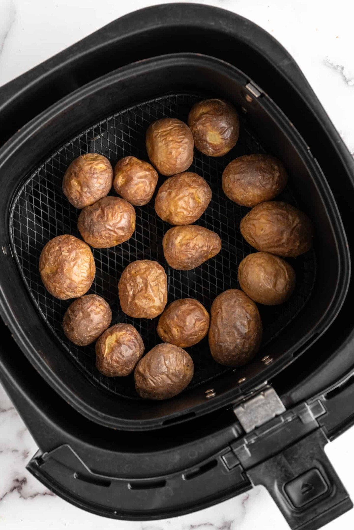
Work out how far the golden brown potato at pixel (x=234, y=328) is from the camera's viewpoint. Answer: Around 49.6 centimetres.
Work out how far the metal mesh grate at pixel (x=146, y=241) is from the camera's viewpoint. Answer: Around 52.9 centimetres.
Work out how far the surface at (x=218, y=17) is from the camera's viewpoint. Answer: Around 45.2 centimetres.
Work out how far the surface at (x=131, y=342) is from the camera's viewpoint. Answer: Around 50.0 centimetres.
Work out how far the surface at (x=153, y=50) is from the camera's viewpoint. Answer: Around 48.1 centimetres.
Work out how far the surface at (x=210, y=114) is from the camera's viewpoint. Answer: Around 50.3 centimetres.
